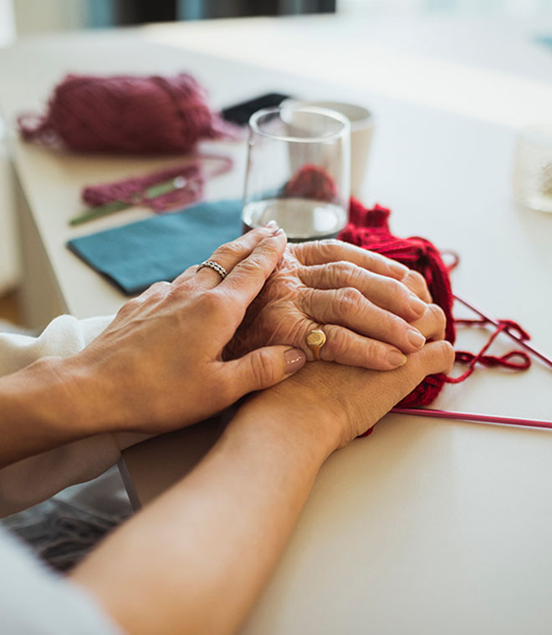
the drinking glass at (x=299, y=171) width across: 8 cm.
farther from lens, the red yarn ball at (x=125, y=115) or the drinking glass at (x=299, y=171): The red yarn ball.
the teal cloth napkin observed depth: 86 cm.
the red yarn ball at (x=125, y=115) span: 18 cm.
straight-line distance the drinking glass at (x=299, y=171) to the teal cloth napkin at (x=159, y=244): 13 cm.
